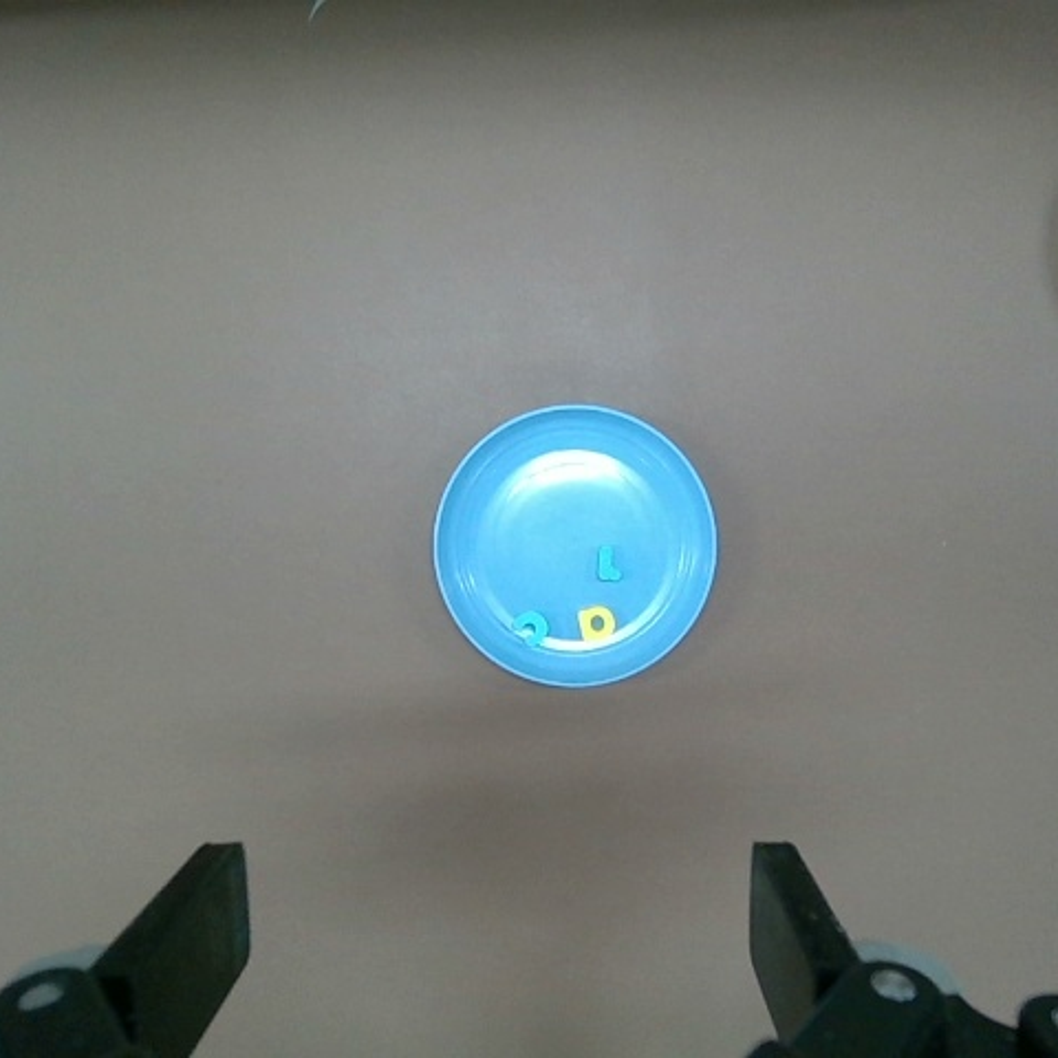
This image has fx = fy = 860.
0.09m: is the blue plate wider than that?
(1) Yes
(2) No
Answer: (1)
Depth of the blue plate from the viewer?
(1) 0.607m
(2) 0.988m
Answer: (1)
